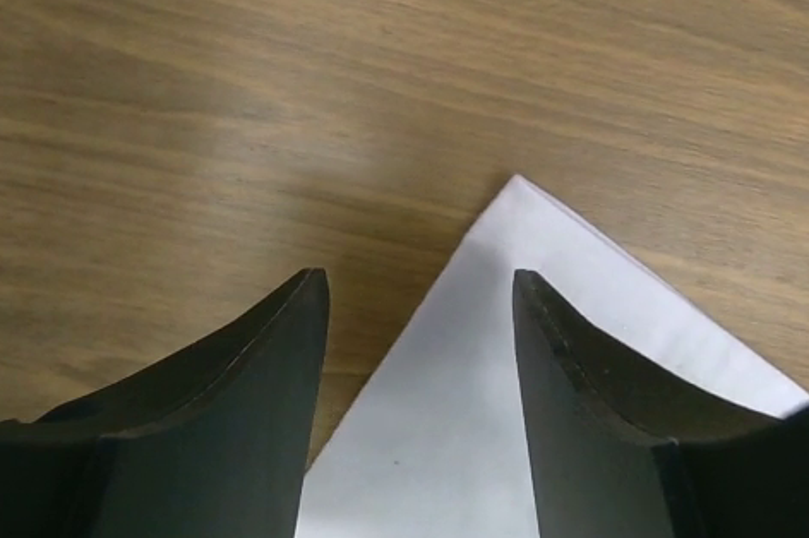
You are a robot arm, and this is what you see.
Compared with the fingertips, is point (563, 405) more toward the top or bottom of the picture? Point (563, 405) is nearer the bottom of the picture than the fingertips.
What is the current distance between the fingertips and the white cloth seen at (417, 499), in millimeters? It's 61 mm.
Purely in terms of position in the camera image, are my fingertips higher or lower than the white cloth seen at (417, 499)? The fingertips are higher in the camera image.
